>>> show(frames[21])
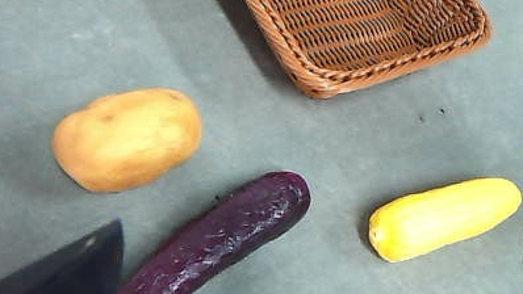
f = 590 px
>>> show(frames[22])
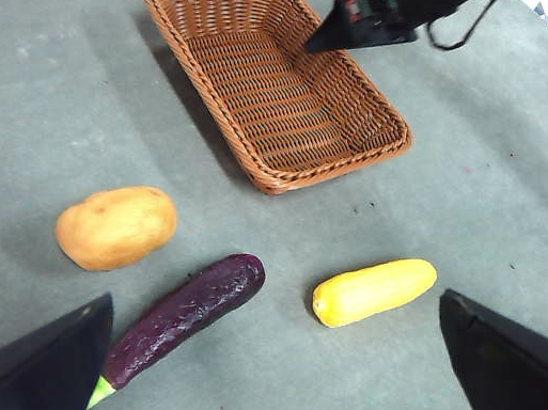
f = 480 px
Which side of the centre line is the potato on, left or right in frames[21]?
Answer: left
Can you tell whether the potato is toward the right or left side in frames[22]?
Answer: left
